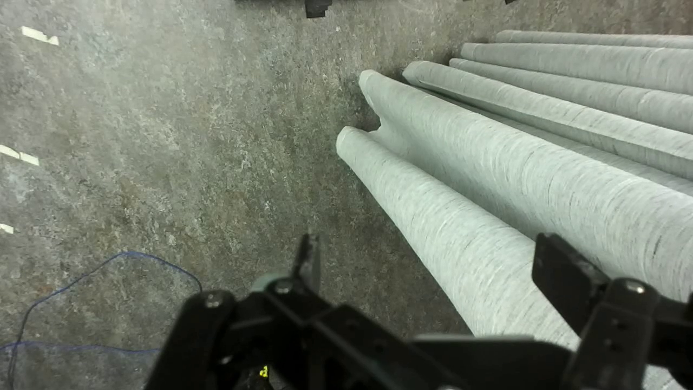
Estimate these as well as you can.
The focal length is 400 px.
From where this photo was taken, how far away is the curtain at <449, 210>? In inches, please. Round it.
21in

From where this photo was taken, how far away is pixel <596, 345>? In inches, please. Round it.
3in

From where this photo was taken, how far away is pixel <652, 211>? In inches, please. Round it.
13in

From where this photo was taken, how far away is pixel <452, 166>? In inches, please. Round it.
26in

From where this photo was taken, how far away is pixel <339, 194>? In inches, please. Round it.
58in

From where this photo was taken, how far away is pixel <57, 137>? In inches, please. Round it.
50in

